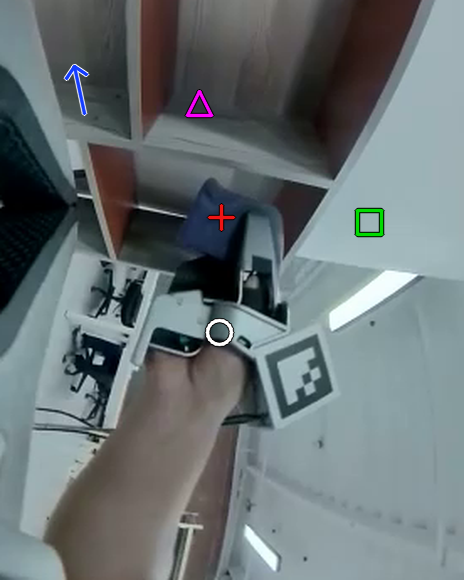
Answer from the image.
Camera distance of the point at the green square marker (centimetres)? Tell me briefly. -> Looks like 49.2 centimeters.
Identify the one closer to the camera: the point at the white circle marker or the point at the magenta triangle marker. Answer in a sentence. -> The point at the white circle marker is nearer.
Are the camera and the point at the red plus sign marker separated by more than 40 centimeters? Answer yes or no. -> No.
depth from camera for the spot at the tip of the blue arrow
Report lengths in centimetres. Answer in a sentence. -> The camera is 21.8 centimeters from the spot at the tip of the blue arrow.
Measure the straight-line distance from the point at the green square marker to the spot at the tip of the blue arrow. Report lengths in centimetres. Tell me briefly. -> roughly 60.2 centimeters
